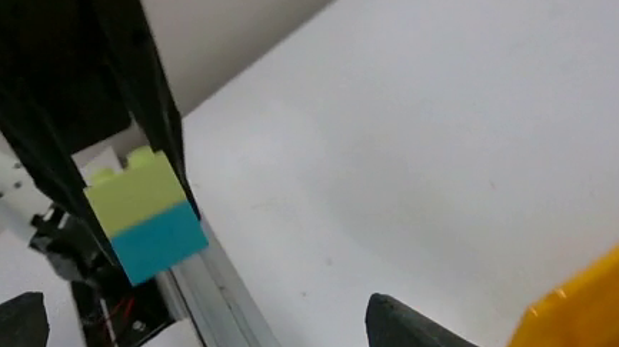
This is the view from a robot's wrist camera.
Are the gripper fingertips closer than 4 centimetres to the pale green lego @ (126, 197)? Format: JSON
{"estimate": false}

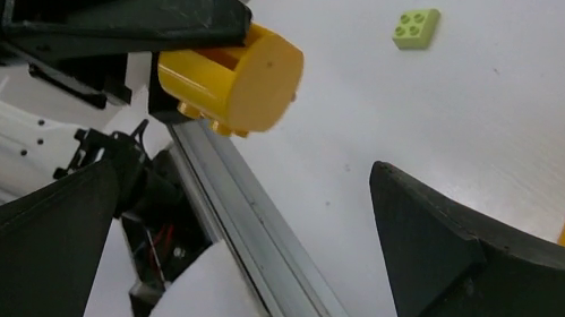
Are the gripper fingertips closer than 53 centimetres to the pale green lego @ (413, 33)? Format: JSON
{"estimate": true}

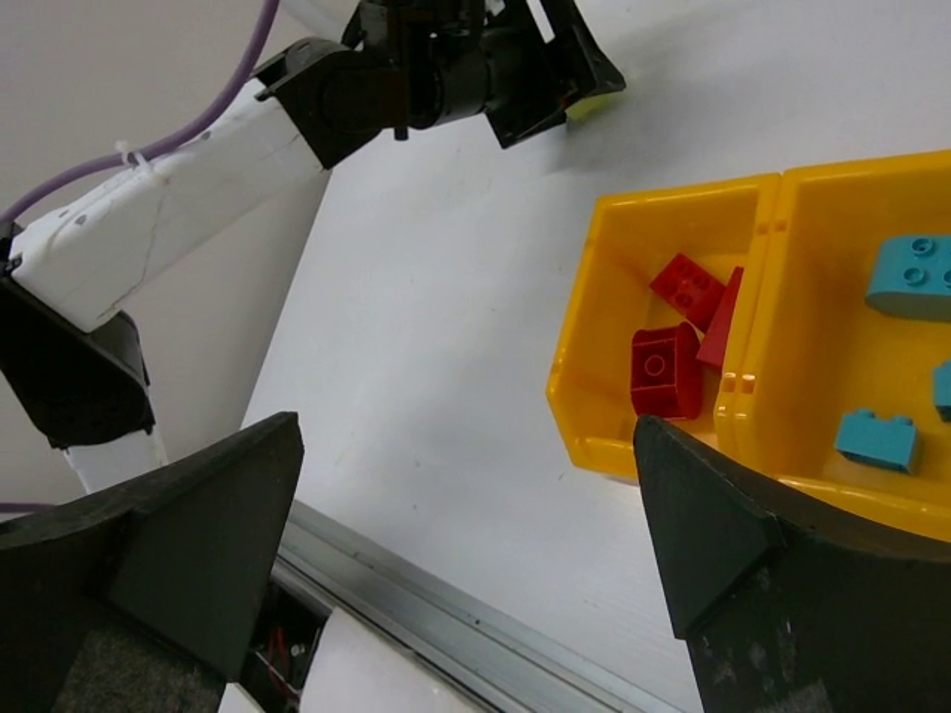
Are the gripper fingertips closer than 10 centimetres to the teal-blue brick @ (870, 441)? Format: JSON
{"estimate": false}

